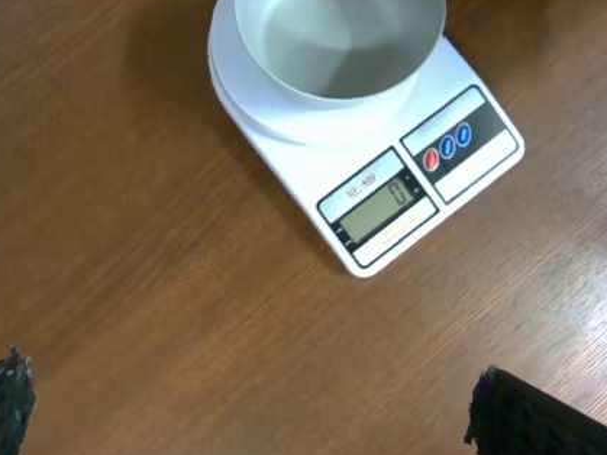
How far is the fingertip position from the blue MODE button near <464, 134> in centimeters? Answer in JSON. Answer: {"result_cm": 28.5}
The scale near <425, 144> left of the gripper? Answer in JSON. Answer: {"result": false}
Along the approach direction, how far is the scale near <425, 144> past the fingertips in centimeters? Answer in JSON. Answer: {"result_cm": 24.2}
